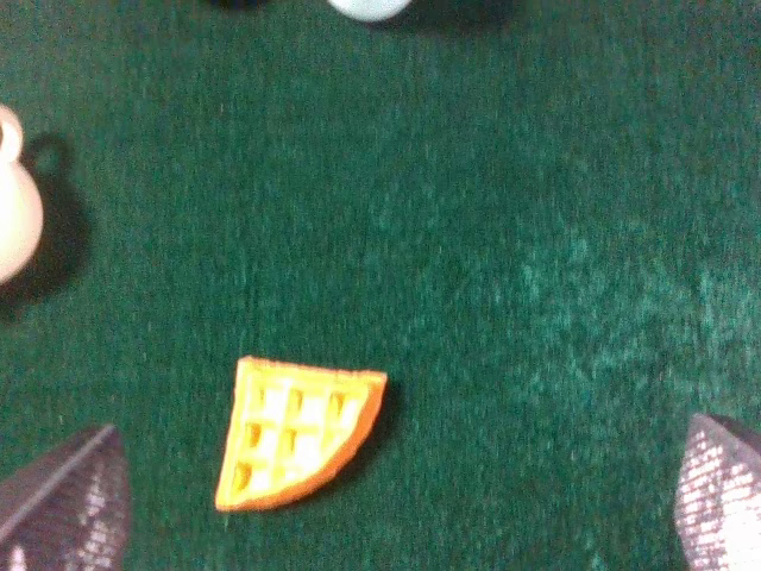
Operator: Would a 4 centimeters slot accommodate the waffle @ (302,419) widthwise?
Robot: No.
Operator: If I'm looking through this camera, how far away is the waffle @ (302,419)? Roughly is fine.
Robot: 41 centimeters.
